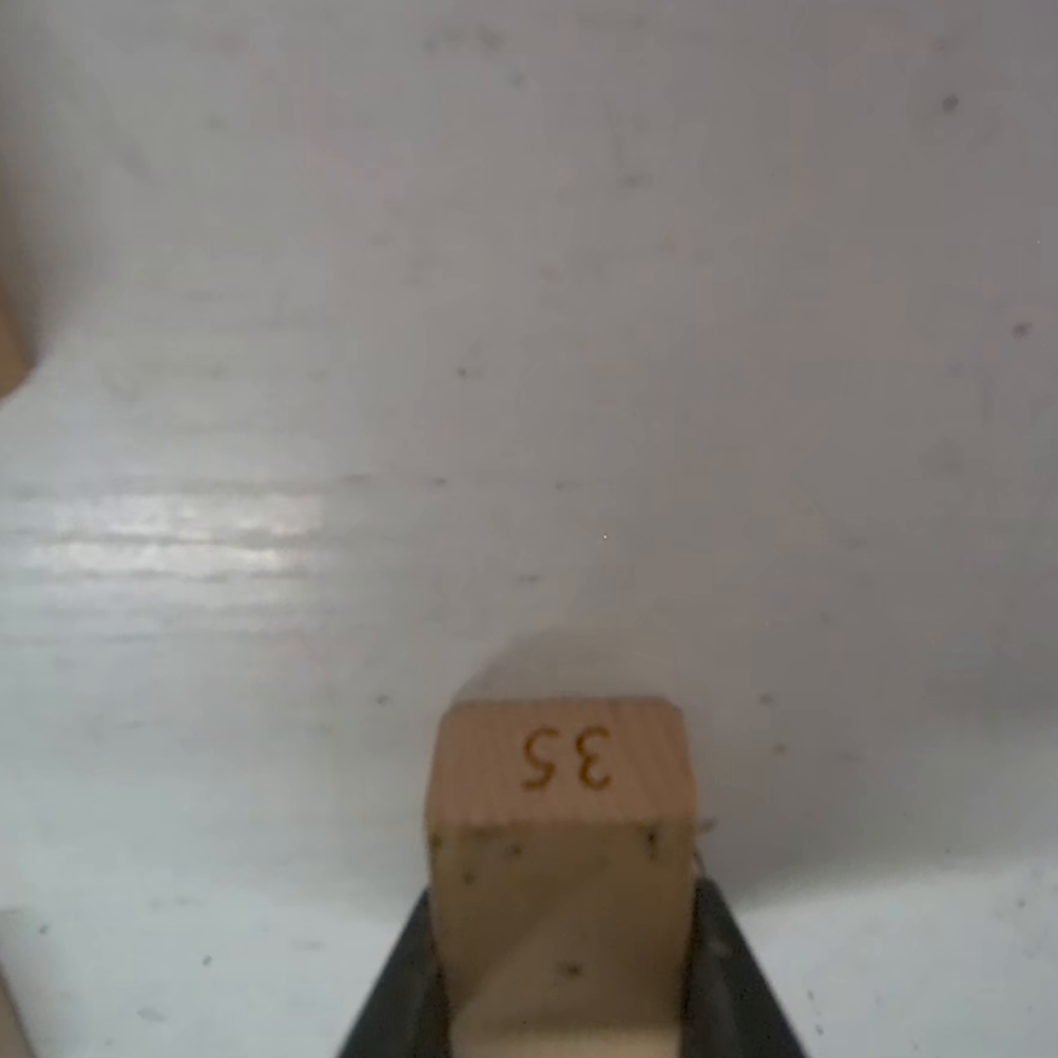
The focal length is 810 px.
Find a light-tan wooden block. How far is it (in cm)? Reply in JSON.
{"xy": [562, 782], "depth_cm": 7.5}
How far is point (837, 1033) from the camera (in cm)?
11.2
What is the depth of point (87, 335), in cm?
6.5
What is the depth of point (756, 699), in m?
0.086
